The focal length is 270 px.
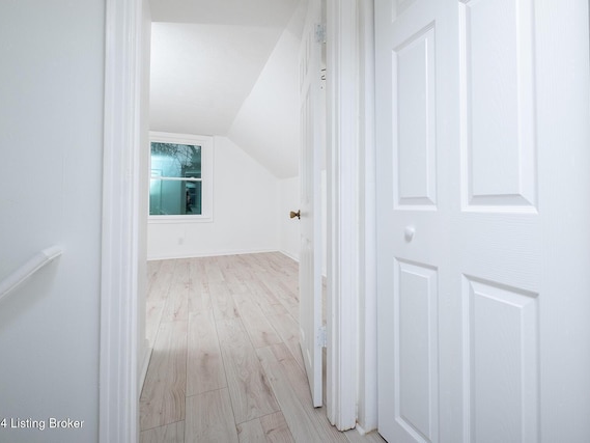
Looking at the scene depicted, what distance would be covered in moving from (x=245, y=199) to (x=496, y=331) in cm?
482

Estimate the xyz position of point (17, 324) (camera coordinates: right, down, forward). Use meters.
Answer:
(-0.75, 0.28, 0.74)

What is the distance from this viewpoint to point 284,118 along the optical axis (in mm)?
3056

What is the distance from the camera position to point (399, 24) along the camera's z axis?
2.92 ft

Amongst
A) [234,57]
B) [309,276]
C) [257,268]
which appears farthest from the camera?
[257,268]

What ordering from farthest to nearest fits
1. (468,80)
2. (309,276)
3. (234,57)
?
1. (234,57)
2. (309,276)
3. (468,80)

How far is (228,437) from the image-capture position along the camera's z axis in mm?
1033

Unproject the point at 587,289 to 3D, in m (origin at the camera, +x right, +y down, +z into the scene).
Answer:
(0.55, 0.13, 0.49)

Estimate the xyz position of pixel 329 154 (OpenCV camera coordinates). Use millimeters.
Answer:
(144, -281, 1116)

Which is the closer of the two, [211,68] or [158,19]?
[158,19]

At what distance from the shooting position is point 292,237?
4.60 metres

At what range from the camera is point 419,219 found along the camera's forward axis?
2.75 ft

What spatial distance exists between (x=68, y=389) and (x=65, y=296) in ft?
0.85

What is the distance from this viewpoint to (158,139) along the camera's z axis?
15.3ft

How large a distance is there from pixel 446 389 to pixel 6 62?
59.7 inches

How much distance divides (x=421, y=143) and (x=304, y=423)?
1152 millimetres

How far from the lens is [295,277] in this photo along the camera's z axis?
11.0ft

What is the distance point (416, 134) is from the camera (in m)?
0.85

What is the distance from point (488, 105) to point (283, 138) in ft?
9.97

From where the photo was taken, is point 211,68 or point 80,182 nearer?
point 80,182

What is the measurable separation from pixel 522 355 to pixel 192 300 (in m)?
2.57

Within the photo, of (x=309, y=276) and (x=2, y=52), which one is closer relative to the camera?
(x=2, y=52)

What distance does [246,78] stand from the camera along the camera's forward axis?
269cm
